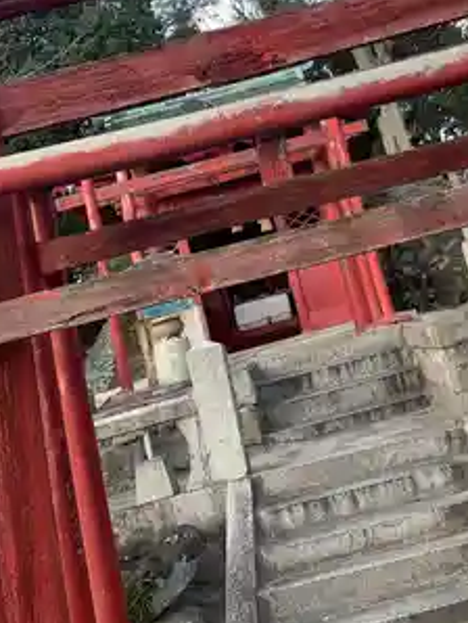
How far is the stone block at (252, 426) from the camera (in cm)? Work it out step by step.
Edges: (247, 405), (254, 446)
True size ≈ 35.9 cm
Size in the image = √((254 - 247)² + (446 - 405)²) = 42 px
Focal length ≈ 810 px
Distance from the camera = focal length × true size / size in the image = 810 × 35.9 / 42 = 692.4 cm
